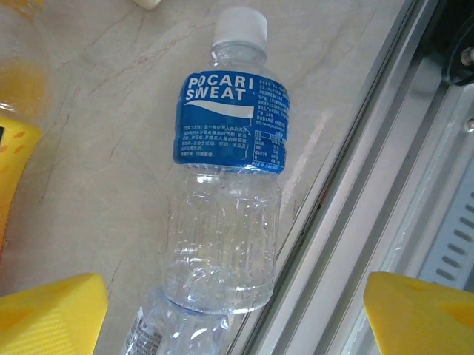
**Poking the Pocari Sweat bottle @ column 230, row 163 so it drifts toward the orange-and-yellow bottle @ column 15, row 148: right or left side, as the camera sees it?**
Right

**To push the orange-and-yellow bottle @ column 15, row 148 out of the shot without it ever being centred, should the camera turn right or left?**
Right

